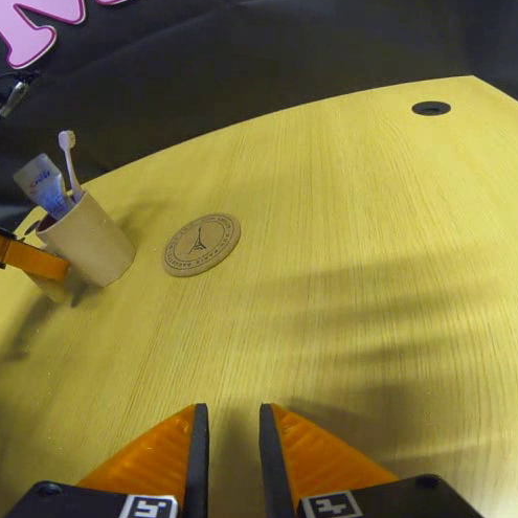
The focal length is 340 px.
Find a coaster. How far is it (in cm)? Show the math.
Position in the image: (201, 244)
Endpoints: (164, 269), (236, 221)
Apparent size = sqrt((236 - 164)^2 + (269 - 221)^2) = 87 px
True size: about 9.5 cm
Depth = focal length * true size / apparent size = 340 * 9.5 / 87 = 37.1 cm
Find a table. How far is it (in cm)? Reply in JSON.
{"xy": [382, 294], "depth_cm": 21.1}
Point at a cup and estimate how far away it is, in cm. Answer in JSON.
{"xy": [89, 242], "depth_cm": 35.0}
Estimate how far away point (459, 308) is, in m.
0.172
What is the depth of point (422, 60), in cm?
38.3
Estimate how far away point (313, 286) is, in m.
0.246
